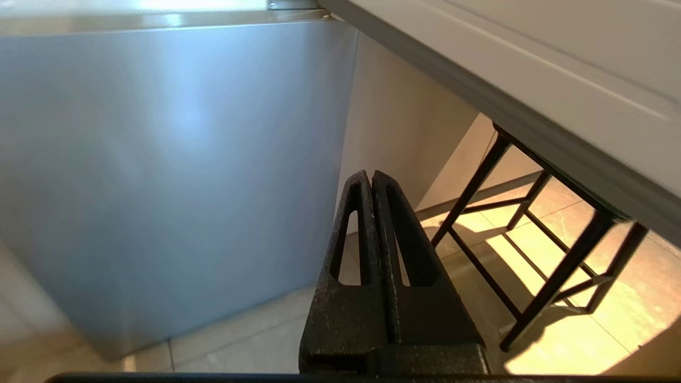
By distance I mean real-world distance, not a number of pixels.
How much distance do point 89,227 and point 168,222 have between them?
126 mm

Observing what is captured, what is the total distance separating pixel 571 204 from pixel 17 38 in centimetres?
187.5

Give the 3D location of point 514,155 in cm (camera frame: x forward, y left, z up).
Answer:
(137.1, -68.8, 14.3)

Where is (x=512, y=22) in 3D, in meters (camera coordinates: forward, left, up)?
(0.279, -0.139, 0.137)

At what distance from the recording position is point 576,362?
3.410ft

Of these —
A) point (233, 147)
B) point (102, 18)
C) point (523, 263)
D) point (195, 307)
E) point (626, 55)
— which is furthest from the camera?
point (523, 263)

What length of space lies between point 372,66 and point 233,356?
829mm

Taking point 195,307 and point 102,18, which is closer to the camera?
point 102,18

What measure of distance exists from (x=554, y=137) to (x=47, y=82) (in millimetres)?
583

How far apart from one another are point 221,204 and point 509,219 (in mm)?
1209

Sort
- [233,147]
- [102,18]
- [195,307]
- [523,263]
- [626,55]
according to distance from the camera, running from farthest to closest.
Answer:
[523,263] > [195,307] > [233,147] > [102,18] > [626,55]

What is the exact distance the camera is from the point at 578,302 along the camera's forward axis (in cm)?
119.4

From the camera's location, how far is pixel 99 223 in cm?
60.8

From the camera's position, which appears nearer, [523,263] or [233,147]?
[233,147]

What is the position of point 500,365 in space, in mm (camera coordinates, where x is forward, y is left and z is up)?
(999, -466, -508)

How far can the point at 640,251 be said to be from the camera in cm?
142.0

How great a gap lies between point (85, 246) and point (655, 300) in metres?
1.765

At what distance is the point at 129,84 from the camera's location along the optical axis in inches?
19.33

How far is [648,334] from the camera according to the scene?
1.153m

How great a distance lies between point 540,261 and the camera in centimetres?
131.5

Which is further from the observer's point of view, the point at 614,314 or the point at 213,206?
the point at 614,314

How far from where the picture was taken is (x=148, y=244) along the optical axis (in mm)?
689

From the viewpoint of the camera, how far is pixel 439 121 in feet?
3.325
